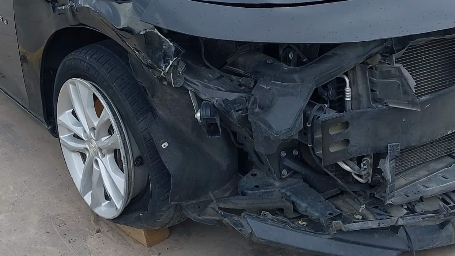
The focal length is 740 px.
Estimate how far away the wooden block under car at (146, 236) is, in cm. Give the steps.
Edges: (117, 226), (169, 230)
Physical span: about 21.0 cm
Span in pixels = sqrt((169 - 117)^2 + (230 - 226)^2) = 52 px
Depth = focal length * physical span / span in pixels = 740 * 21.0 / 52 = 298.8 cm
